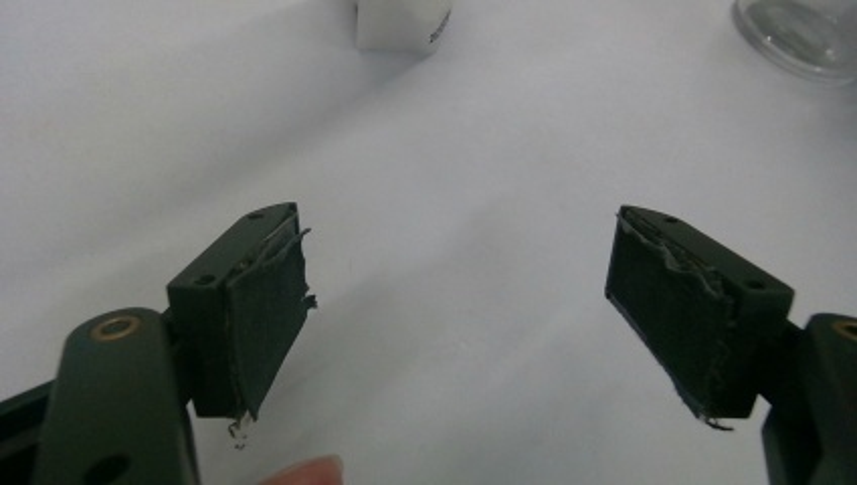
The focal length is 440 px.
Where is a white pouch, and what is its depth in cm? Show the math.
Pixel: (401, 25)
Edge pixels: (358, 27), (445, 27)
Size in pixels = 445 - 358 = 87 px
Actual size ~ 3.6 cm
Depth = focal length * actual size / size in pixels = 440 * 3.6 / 87 = 18.2 cm
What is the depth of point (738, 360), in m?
0.072
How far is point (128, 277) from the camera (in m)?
0.124
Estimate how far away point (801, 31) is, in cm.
23.1
